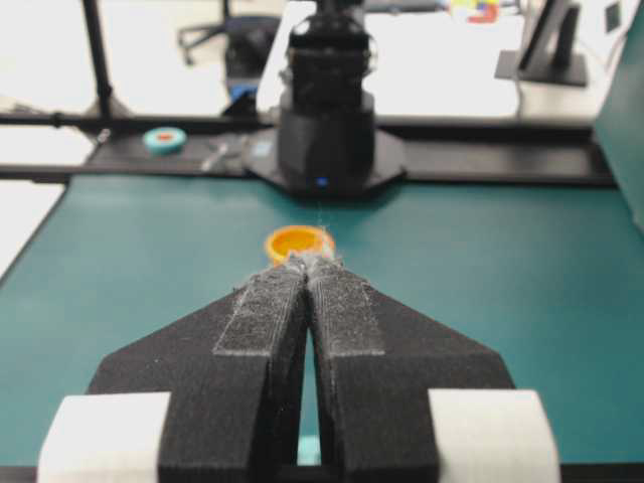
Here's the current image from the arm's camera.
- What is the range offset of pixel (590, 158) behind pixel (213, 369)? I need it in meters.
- Something like 0.791 m.
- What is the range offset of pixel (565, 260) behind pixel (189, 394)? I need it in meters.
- Something like 0.582 m.
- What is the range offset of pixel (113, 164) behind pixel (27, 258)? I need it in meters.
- Something like 0.195 m.
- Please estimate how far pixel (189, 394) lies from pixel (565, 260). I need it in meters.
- I'd say 0.643 m.
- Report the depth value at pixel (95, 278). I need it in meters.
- I'd estimate 0.615 m.
